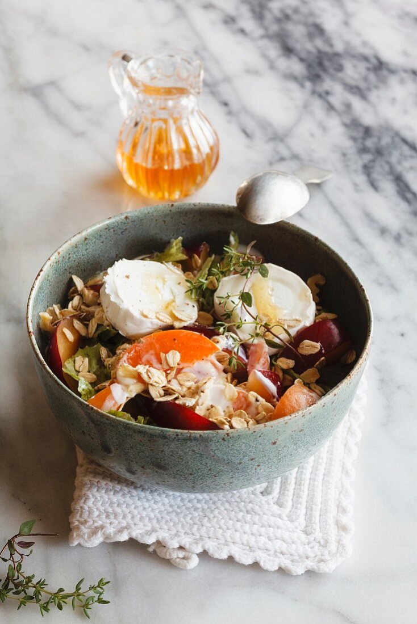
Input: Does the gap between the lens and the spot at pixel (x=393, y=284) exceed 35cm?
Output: Yes
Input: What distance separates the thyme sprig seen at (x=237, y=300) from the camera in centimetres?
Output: The thyme sprig seen at (x=237, y=300) sits about 59.7cm away.
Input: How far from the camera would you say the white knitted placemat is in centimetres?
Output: Estimated at 55.1cm.
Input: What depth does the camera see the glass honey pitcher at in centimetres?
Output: Looks like 71.0cm.
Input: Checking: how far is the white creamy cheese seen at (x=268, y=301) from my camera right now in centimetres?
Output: The depth is 59.8cm.
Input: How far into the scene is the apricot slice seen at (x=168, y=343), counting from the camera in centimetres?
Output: That's 56.2cm.
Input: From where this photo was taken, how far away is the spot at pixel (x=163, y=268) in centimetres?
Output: Depth: 61.3cm.
